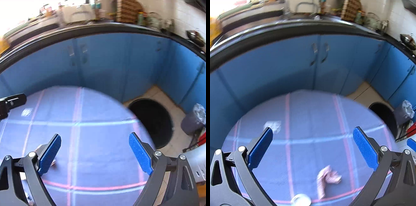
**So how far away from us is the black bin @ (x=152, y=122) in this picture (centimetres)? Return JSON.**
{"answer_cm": 45.4}

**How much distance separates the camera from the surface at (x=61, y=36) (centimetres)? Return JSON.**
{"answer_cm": 31.6}

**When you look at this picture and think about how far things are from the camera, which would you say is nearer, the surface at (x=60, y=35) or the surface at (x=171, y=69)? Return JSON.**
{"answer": "surface at (x=60, y=35)"}

